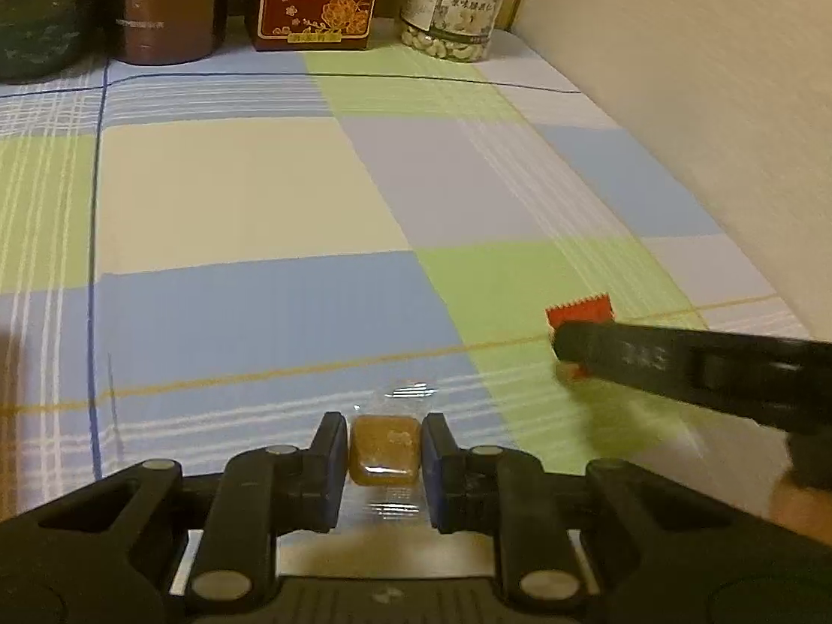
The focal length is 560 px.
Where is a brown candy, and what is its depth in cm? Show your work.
Position in the image: (384, 450)
Opposite edges: (384, 415), (384, 486)
Size in pixels = 486 - 415 = 71 px
True size ≈ 1.8 cm
Distance = focal length · true size / size in pixels = 560 · 1.8 / 71 = 14.2 cm
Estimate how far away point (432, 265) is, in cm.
31.0
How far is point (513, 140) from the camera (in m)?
0.43
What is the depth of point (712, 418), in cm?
26.9
